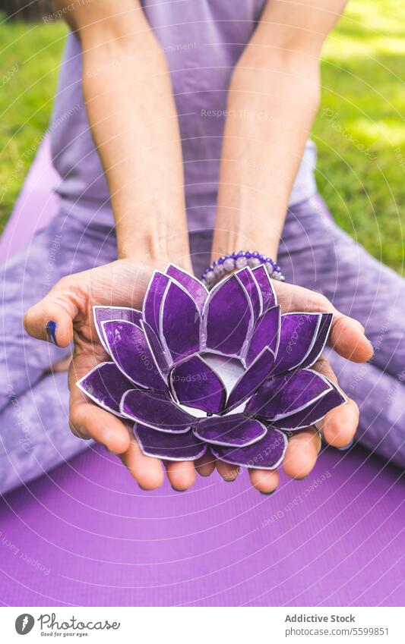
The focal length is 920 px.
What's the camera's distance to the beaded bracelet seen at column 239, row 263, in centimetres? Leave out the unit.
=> 72.6
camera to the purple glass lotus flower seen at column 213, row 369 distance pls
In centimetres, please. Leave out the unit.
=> 64.0
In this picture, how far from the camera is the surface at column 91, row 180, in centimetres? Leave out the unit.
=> 90.2
